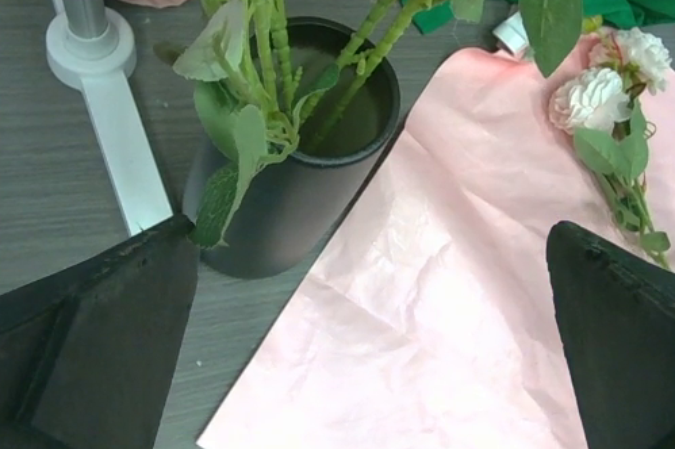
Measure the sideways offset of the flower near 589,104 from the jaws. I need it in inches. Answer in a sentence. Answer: Measured sideways from the fingers, the position of the flower near 589,104 is 7.4 in to the right.
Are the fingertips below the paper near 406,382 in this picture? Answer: No.
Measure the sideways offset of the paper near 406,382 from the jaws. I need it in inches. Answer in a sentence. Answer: Measured sideways from the fingers, the position of the paper near 406,382 is 0.9 in to the right.
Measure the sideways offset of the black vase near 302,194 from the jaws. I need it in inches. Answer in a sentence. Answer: Measured sideways from the fingers, the position of the black vase near 302,194 is 1.3 in to the left.
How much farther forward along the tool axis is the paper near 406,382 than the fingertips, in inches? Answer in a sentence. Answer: The forward offset of the paper near 406,382 from the gripper's fingertips along the tool axis is 2.6 in.
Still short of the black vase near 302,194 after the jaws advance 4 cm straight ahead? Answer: Yes.
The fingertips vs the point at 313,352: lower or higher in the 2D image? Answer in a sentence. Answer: In the 2D image, the fingertips appear higher than the point at 313,352.
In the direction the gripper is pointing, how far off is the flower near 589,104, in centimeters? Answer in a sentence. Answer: The forward distance from the fingertips along the approach axis to the flower near 589,104 is 28.3 cm.
